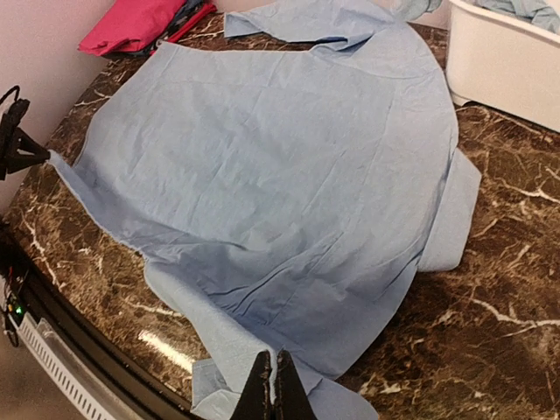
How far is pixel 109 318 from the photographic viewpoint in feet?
1.145

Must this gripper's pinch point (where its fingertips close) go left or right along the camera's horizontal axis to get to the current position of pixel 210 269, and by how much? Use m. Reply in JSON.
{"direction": "left", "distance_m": 0.071}

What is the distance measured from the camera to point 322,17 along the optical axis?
48.3 cm

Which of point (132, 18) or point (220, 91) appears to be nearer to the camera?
point (220, 91)

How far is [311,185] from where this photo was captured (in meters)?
0.358

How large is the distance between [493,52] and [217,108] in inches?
15.89

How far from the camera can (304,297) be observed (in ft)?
0.984

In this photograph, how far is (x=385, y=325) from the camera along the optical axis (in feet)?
0.886

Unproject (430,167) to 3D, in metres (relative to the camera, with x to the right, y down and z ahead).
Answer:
(0.178, -0.048, 0.303)

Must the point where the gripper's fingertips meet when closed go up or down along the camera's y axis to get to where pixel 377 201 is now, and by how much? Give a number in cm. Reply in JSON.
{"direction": "up", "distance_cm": 6.2}

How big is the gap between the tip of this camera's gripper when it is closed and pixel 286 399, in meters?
0.030

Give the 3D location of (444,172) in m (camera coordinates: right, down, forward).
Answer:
(0.192, -0.042, 0.294)

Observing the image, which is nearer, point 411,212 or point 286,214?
point 411,212

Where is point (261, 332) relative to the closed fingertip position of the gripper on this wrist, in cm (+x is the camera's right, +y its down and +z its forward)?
(-1.2, 7.4, 19.8)

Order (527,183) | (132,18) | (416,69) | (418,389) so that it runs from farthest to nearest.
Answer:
(132,18) > (416,69) > (527,183) > (418,389)

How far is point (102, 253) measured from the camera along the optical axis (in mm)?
398

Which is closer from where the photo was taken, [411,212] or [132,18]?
[411,212]

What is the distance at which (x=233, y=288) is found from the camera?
1.050 feet

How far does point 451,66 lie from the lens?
31.8 centimetres

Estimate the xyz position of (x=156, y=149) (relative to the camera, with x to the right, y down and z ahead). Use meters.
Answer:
(-0.186, -0.098, 0.450)

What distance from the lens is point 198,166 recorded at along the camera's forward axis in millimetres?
407

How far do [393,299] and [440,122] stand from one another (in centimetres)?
22.9

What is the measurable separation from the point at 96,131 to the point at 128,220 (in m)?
0.246

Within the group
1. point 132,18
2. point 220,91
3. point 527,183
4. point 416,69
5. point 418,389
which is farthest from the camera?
point 132,18

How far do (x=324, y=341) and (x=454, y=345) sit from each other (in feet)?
0.449

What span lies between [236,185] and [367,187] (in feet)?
0.522

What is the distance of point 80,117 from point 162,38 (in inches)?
10.69
